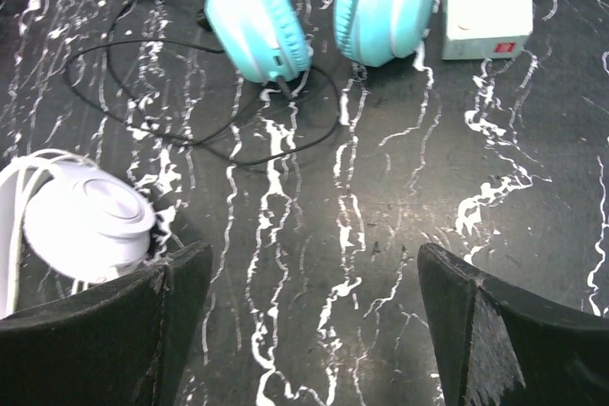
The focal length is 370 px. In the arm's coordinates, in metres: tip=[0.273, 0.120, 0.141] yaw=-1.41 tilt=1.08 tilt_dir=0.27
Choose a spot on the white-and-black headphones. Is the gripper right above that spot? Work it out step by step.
White-and-black headphones: pixel (84, 217)
Spot straight below the gripper: (355, 263)
Gap right in the image ≈ -0.172 m
Gap up in the image ≈ 0.030 m
Image right, in the arm's axes = (cos(yaw), sin(yaw)) = (cos(-1.41), sin(-1.41)) = (0.160, -0.987)
Image up, in the arm's axes = (-sin(yaw), cos(yaw)) = (0.987, 0.160)
Move = gap right × image right + gap up × image up = -0.172 × (0.160, -0.987) + 0.030 × (0.987, 0.160) = (0.002, 0.175) m
New position = tip + move = (0.273, 0.120) + (0.002, 0.175) = (0.275, 0.295) m
Length of the move = √(0.002² + 0.175²) = 0.175 m
Lined up (within 0.02 m)? 0.175 ≥ 0.02, so no
